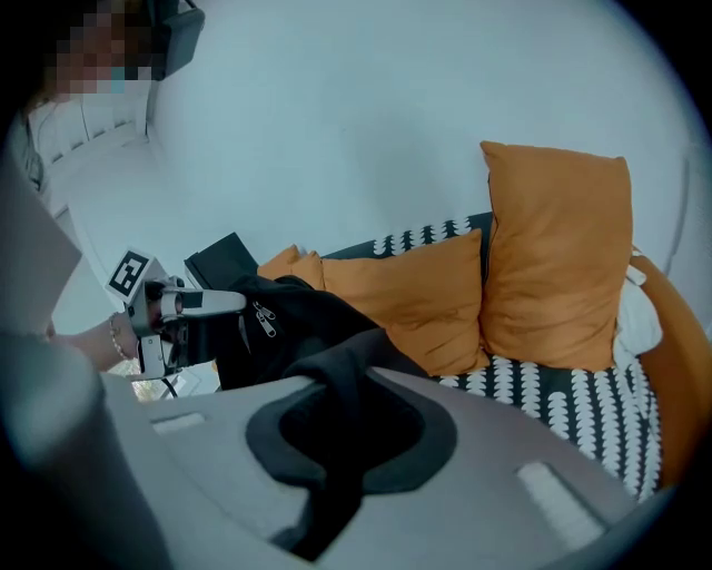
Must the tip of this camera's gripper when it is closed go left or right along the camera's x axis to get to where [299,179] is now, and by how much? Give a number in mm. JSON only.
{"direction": "left", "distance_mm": 216}

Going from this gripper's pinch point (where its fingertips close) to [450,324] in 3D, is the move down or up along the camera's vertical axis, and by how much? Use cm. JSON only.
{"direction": "down", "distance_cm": 5.2}

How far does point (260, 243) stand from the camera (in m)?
0.978

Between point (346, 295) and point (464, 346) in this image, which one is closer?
point (464, 346)

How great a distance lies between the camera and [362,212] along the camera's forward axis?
0.575 metres

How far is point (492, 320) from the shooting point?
35.8 cm

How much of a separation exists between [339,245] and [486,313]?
591 millimetres

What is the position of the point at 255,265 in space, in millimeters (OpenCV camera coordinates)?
(-741, -130, 1128)

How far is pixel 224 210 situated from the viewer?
3.094 ft

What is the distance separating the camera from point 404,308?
43.1cm

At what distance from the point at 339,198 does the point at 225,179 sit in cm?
79.6

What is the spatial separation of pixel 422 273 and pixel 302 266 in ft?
1.615

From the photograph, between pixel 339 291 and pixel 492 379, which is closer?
pixel 492 379

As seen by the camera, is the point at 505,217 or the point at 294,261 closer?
the point at 505,217

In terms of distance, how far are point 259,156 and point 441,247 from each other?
812 millimetres

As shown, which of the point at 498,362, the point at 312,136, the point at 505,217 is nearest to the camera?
the point at 505,217

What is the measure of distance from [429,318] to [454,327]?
6.7cm

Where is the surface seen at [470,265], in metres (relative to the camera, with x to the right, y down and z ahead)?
(0.281, -0.044, 0.369)

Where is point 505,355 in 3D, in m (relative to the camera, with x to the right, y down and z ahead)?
(0.380, 0.184, 0.325)

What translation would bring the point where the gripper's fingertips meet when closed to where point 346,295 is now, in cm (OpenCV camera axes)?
(-2.4, -1.3, 43.8)

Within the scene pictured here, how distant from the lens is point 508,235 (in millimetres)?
291

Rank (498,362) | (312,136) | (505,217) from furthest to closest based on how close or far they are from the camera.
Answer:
1. (312,136)
2. (498,362)
3. (505,217)

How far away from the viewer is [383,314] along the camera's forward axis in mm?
472

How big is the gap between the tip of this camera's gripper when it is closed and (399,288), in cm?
35.0

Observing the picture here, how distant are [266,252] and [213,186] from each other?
612 millimetres

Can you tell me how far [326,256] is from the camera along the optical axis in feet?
2.500

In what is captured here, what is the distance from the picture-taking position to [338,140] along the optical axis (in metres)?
0.441
